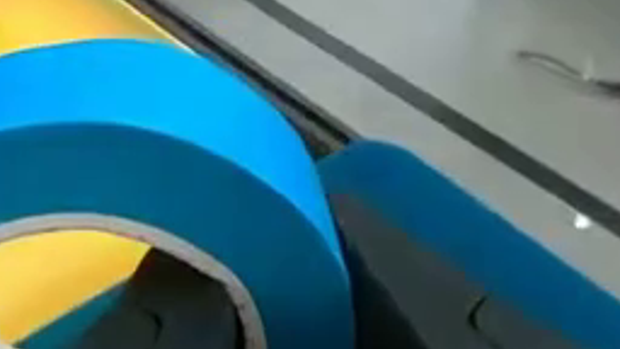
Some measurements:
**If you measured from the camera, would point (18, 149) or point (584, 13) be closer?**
Point (18, 149)

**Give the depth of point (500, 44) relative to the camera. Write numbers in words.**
Two hundred twelve centimetres

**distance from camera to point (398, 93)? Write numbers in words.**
One hundred eighty-eight centimetres

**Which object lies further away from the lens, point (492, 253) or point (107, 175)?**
Point (492, 253)

